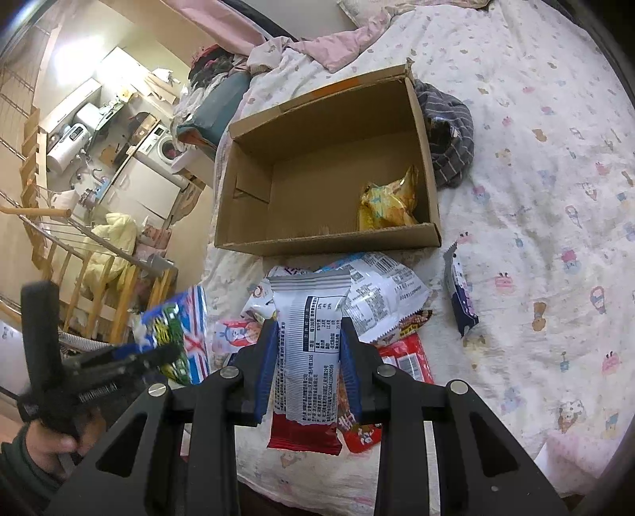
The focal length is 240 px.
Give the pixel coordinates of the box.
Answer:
(330,242)

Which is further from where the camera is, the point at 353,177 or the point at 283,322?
the point at 353,177

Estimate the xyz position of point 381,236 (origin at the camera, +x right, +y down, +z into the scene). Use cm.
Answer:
(6.8, -2.6, 21.5)

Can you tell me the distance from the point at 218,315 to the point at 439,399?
1.291 ft

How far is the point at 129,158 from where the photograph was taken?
197.4 cm

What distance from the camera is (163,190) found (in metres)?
2.343

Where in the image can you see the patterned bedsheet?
[556, 199]

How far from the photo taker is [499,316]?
167 millimetres

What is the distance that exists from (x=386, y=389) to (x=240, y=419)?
46mm

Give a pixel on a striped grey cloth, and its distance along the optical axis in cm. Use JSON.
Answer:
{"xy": [449, 135], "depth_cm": 22.8}

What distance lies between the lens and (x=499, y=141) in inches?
8.81

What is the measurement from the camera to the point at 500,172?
218mm

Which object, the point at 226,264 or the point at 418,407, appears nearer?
the point at 418,407

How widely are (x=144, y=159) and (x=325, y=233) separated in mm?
2764

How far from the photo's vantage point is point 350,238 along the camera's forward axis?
22.5 centimetres

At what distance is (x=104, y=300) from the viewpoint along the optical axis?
1543mm

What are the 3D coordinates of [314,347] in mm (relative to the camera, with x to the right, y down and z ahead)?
(3, 36, 103)

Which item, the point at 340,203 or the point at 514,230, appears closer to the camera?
the point at 514,230

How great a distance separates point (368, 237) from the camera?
220mm

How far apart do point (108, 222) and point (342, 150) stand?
2388 millimetres

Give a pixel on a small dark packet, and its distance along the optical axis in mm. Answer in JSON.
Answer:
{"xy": [460, 294], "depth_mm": 189}
